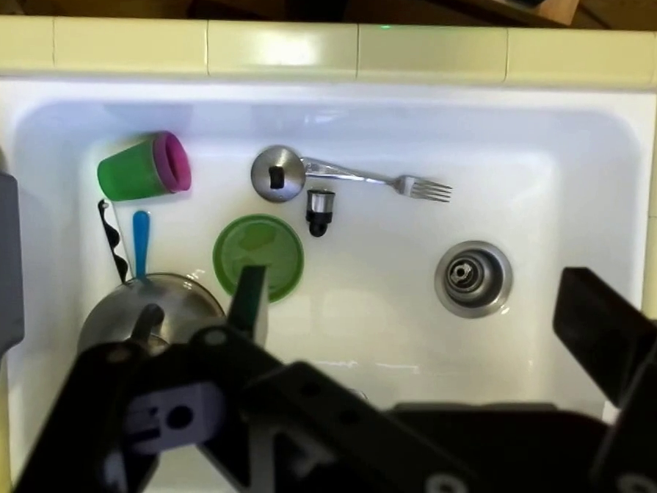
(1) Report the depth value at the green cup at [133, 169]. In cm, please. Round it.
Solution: Depth: 69 centimeters.
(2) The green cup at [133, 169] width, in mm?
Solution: I'd put it at 71 millimeters.
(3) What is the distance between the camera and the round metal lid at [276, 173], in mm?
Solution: Roughly 727 millimeters.
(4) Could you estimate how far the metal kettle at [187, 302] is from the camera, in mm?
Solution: It's 706 millimeters away.
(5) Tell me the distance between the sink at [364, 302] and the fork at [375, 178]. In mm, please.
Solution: About 177 millimeters.
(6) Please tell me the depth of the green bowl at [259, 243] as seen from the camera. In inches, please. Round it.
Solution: About 29 inches from the camera.
